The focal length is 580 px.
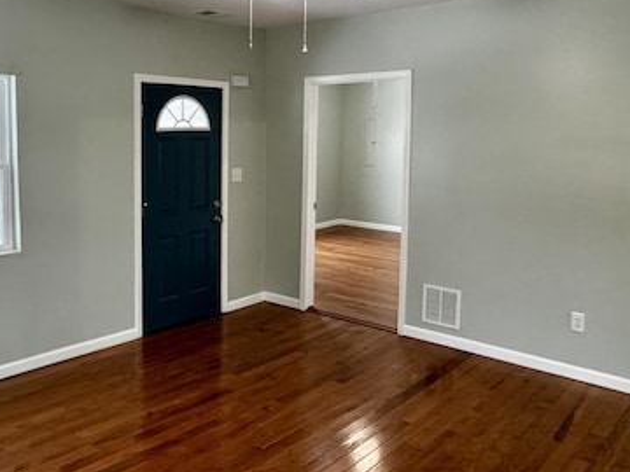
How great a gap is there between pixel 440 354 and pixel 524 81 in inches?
81.6

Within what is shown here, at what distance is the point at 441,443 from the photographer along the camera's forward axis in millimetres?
3356

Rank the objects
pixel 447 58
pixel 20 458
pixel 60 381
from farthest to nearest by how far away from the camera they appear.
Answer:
pixel 447 58 > pixel 60 381 > pixel 20 458

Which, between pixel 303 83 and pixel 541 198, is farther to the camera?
pixel 303 83

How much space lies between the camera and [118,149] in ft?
13.7

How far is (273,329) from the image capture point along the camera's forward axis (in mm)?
4967

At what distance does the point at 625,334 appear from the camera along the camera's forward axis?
4.11 m

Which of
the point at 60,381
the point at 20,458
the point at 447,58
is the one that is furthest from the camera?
the point at 447,58

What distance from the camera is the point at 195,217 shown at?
4926 millimetres

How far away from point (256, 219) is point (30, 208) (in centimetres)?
230

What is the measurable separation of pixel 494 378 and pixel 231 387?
1.77 meters

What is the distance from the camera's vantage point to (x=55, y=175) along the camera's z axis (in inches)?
150

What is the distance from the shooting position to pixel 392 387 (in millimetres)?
4014

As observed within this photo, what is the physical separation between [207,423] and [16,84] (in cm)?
244

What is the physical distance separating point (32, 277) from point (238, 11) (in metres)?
2.54

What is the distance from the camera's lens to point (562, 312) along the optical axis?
14.1 ft

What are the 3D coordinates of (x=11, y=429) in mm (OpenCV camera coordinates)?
(-1685, 1071, 3118)

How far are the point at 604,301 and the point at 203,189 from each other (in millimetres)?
3027

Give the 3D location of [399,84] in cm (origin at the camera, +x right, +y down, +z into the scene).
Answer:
(134, -247, 946)

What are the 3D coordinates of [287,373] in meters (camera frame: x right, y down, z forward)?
(-0.21, 0.92, 4.10)

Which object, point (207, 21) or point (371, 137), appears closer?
point (207, 21)

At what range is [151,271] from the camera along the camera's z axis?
15.2 ft

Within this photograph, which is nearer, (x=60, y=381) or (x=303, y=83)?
(x=60, y=381)
